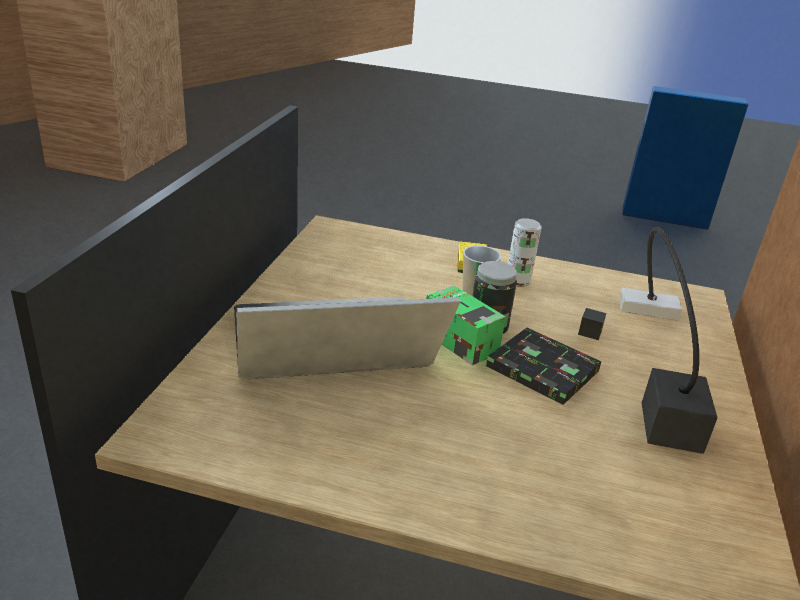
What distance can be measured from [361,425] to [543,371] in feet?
1.073

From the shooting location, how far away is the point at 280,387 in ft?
3.830

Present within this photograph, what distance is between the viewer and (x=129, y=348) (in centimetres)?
114.1

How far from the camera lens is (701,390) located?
1124 mm

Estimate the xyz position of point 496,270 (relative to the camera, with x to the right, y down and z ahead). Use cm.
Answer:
(17.2, -5.2, 130.6)

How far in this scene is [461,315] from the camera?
1251mm

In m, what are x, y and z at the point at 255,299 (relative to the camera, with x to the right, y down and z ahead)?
(-0.274, -0.001, 1.391)

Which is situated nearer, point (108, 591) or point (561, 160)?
point (108, 591)

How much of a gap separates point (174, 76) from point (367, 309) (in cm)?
302.8

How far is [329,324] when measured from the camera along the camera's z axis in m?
1.073

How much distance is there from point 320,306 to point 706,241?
2781 millimetres

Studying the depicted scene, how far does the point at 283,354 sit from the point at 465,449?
311 mm

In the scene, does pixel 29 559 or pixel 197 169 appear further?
pixel 29 559

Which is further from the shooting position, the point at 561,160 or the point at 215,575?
the point at 561,160

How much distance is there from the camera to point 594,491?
102.2 centimetres

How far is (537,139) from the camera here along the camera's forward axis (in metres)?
4.466

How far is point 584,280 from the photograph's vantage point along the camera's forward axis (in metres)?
1.563

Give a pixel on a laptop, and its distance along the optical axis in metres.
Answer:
[339,335], 1.106 metres
